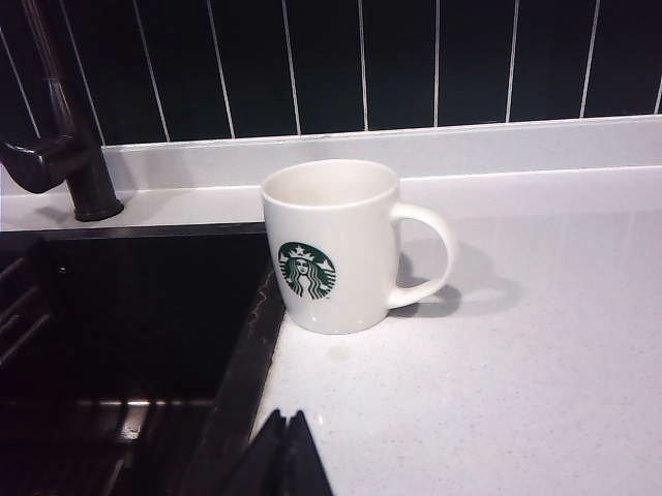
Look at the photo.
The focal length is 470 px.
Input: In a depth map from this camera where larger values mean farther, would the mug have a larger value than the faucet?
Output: no
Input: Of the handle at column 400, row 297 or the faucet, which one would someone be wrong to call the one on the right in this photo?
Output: the faucet
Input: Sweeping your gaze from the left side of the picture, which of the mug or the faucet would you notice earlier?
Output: the faucet
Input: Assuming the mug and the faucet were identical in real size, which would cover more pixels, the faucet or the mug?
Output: the mug
